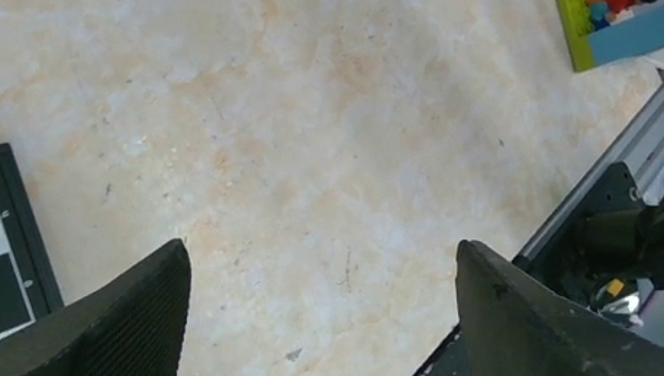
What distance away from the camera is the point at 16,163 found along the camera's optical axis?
323mm

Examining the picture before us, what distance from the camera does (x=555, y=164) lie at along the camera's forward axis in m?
0.583

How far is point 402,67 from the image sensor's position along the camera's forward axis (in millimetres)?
485

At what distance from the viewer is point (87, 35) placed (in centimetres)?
35.1

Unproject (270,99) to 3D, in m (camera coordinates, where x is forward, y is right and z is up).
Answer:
(0.415, -0.041, 0.059)

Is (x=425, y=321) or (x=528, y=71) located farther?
(x=528, y=71)

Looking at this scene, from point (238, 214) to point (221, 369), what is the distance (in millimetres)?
94

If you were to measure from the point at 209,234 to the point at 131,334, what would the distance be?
0.921 feet

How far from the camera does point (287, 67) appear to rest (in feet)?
1.395

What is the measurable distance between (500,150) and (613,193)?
0.156 m

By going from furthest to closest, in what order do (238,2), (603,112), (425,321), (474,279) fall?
(603,112)
(425,321)
(238,2)
(474,279)

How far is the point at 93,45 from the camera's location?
35.1 centimetres

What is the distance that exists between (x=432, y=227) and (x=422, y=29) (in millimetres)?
158

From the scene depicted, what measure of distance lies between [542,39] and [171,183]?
39.3 cm

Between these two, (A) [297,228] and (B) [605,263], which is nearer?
(A) [297,228]

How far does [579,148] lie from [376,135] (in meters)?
0.250

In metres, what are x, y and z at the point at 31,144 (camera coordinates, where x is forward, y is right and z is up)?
(0.328, -0.160, 0.023)

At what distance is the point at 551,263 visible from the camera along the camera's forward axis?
21.74 inches

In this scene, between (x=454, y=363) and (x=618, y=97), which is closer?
(x=454, y=363)

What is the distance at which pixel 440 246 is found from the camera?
48.9cm

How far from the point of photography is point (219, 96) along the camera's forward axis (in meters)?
0.394

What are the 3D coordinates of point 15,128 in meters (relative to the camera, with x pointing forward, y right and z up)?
(0.324, -0.166, 0.031)

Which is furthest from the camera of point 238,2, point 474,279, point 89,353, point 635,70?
point 635,70
